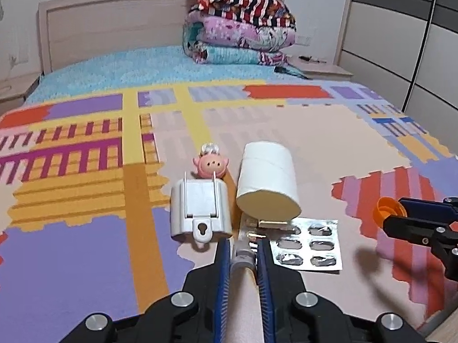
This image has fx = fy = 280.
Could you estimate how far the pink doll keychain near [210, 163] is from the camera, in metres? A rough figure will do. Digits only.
0.28
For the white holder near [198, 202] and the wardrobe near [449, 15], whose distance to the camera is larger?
wardrobe
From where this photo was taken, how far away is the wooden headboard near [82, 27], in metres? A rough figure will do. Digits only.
1.43
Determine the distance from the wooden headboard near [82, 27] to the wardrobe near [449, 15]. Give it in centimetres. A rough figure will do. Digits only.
245
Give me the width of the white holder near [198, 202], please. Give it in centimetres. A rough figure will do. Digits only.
5
